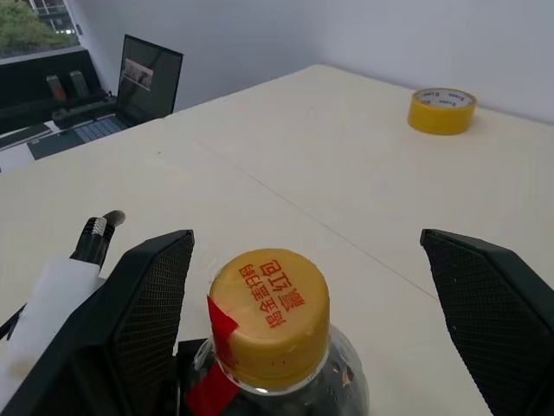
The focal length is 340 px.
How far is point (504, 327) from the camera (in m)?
0.07
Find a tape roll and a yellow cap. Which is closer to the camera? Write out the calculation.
Tape roll: pixel (441, 112), depth ≈ 49.8 cm
Yellow cap: pixel (272, 290), depth ≈ 8.6 cm
Comparison: 8.6 < 49.8
Closer: yellow cap
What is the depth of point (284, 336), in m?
0.08
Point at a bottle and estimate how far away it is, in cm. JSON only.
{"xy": [273, 359], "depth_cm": 7.7}
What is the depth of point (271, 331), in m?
0.08
